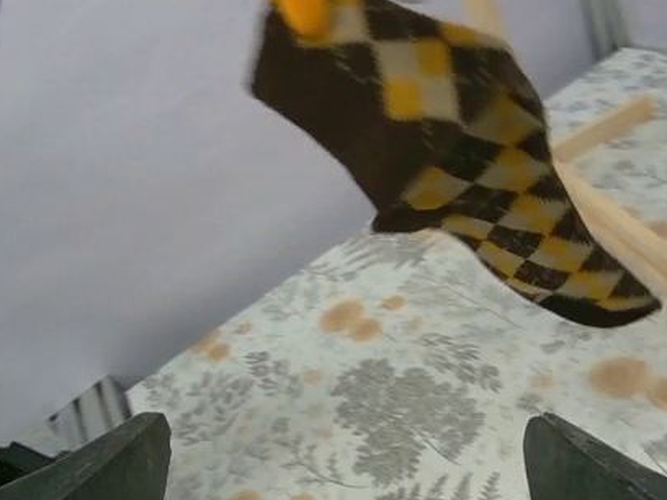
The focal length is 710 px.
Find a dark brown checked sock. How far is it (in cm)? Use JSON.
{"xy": [407, 93], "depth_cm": 22.8}
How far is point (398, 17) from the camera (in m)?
0.226
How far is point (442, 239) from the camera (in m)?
0.711
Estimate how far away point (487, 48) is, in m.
0.230
